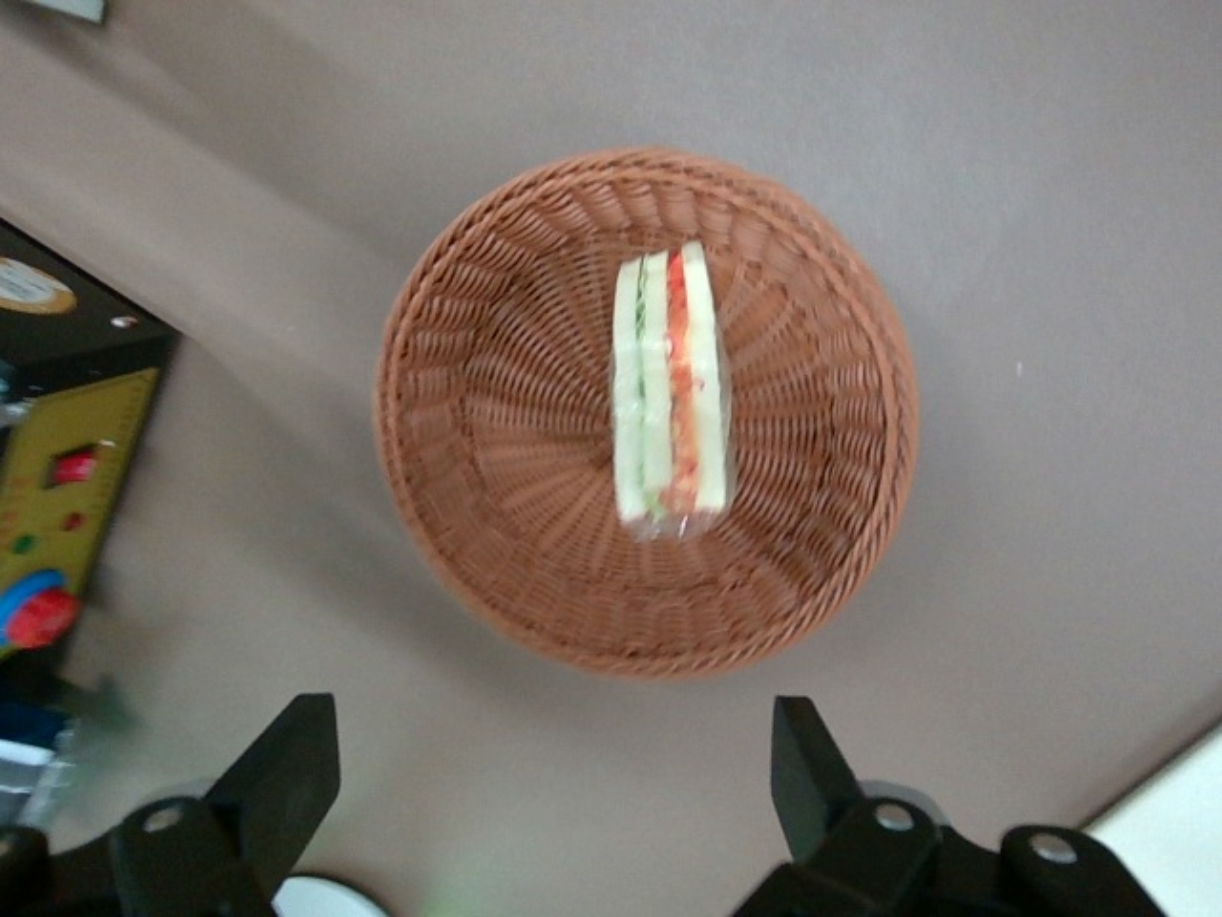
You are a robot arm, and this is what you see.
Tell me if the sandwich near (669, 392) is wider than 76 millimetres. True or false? False.
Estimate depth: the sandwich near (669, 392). 34.1 centimetres.
